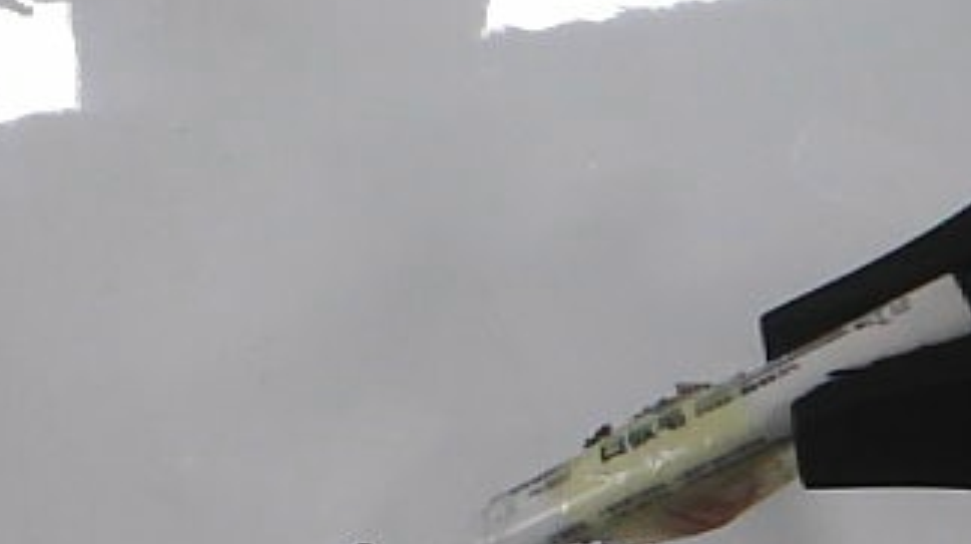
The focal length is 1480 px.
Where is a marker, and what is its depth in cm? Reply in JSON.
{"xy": [659, 476], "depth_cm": 28.2}
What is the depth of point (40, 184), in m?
0.297
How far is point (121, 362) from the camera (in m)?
0.297
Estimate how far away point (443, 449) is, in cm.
34.0
